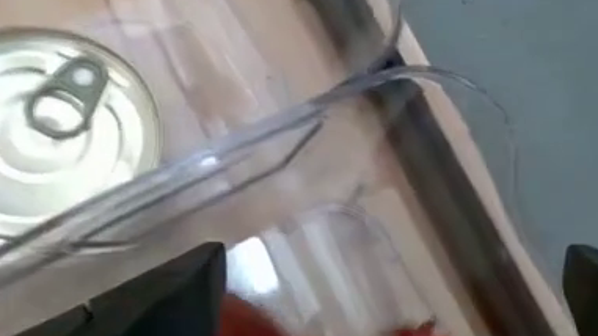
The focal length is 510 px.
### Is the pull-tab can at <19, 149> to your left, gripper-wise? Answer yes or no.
yes

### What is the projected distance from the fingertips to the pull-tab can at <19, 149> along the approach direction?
approximately 7.1 centimeters

